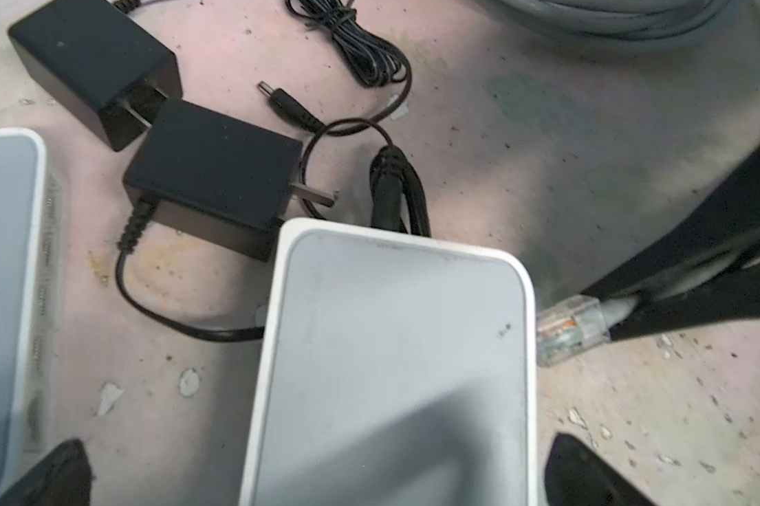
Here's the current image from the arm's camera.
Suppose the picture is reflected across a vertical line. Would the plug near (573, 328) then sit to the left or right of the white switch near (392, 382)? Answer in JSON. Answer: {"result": "left"}
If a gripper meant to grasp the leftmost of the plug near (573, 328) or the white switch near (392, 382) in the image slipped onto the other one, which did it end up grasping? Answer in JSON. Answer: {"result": "the plug"}
